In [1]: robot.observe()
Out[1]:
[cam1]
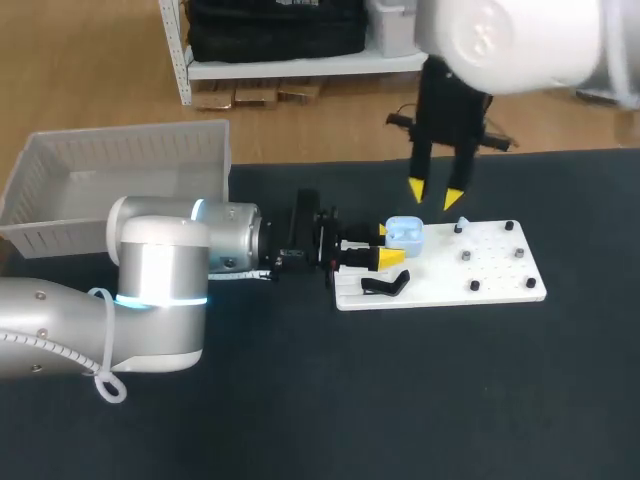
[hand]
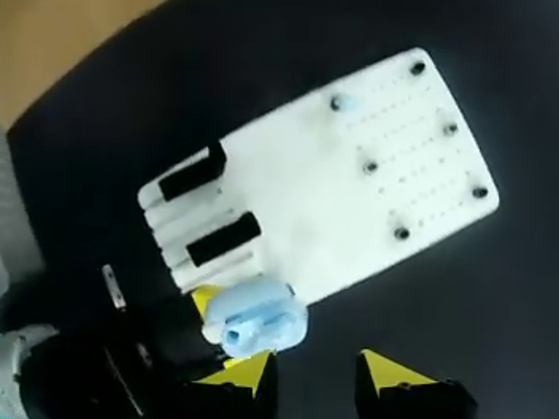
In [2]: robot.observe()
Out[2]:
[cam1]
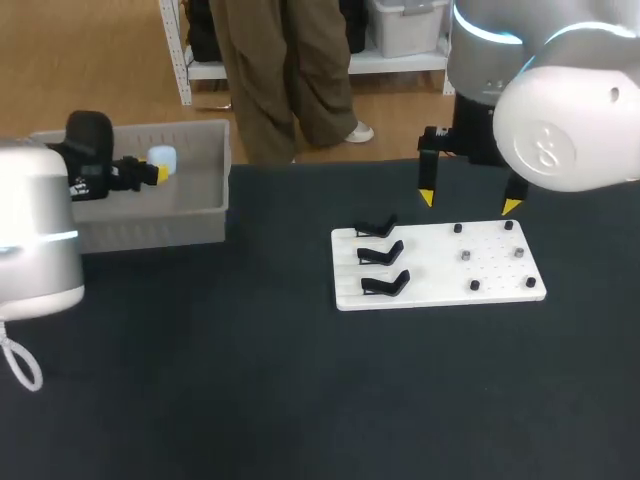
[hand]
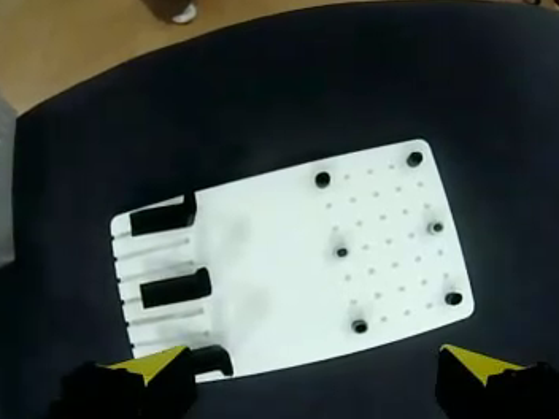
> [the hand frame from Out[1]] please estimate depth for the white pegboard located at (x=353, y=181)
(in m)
Roughly 0.274 metres.
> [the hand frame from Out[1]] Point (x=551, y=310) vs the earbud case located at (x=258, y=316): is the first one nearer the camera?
No.
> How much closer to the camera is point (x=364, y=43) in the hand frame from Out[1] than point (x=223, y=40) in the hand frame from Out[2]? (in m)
0.054 metres.
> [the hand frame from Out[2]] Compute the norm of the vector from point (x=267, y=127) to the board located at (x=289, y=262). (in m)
Roughly 0.122 metres.
